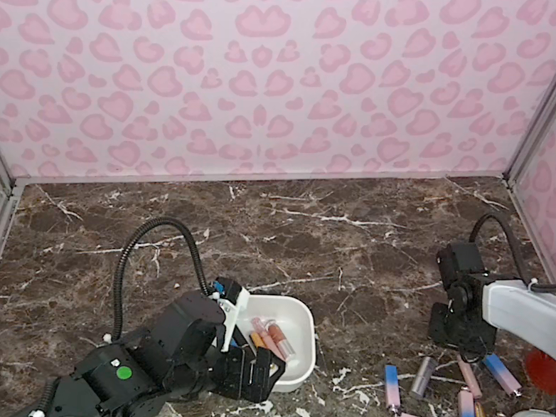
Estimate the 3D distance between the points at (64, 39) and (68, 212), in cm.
37.1
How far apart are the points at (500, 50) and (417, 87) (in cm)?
16.4
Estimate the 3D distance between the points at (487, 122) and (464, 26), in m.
0.26
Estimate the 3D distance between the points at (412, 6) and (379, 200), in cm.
41.4
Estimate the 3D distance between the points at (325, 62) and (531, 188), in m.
0.59
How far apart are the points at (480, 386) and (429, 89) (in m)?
0.59
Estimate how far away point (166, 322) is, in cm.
57.9
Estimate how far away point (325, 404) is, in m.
0.90
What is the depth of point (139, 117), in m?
1.15
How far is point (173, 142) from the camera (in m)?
1.20
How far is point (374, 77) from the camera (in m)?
1.08
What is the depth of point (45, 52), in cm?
103.7
